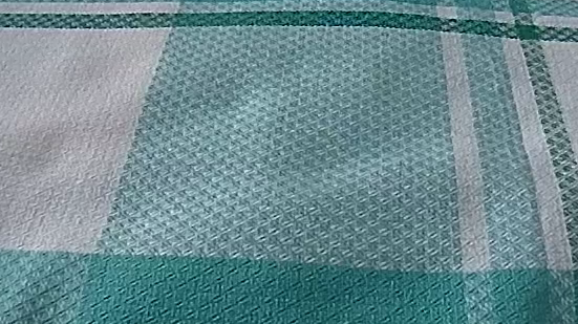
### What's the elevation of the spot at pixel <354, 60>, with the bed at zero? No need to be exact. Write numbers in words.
zero inches

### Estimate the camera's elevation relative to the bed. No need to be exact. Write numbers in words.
four inches

